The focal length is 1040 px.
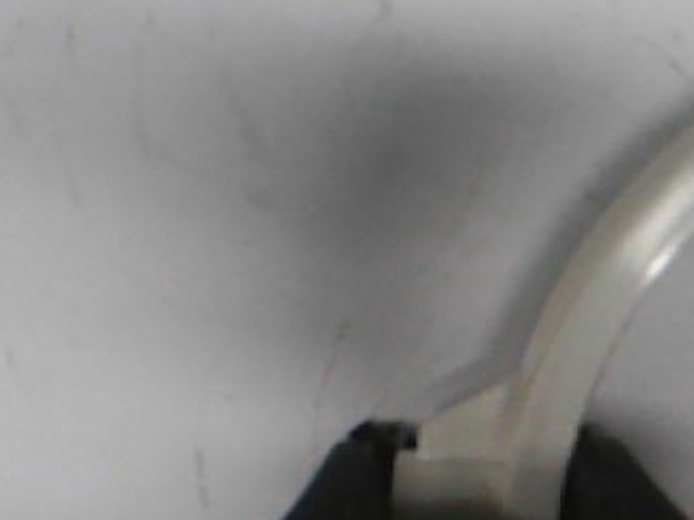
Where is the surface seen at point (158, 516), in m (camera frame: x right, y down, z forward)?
(-0.022, 0.031, 0.128)

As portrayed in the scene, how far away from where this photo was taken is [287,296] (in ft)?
0.412

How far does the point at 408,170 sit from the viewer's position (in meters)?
0.124

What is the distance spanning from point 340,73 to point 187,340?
3.6 cm

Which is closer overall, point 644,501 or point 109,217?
point 644,501

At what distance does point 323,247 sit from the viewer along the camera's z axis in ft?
0.410

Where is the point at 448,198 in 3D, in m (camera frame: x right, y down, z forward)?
(0.012, -0.007, 0.124)

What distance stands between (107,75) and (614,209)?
61 millimetres

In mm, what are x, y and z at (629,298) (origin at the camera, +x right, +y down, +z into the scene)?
(32, 4, 114)

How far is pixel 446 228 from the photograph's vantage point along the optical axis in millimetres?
124

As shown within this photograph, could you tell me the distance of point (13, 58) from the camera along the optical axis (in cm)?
12.7

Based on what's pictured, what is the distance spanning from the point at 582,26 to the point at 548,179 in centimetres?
1.9

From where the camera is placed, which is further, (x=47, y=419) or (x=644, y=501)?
(x=47, y=419)

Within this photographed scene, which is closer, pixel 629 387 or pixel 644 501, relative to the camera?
pixel 644 501

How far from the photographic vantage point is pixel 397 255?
125 mm

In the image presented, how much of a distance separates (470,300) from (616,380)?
0.020m

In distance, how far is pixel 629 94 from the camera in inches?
4.80

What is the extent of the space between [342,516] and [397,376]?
0.029 m

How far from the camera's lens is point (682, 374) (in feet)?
0.403

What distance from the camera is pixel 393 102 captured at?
0.406 ft
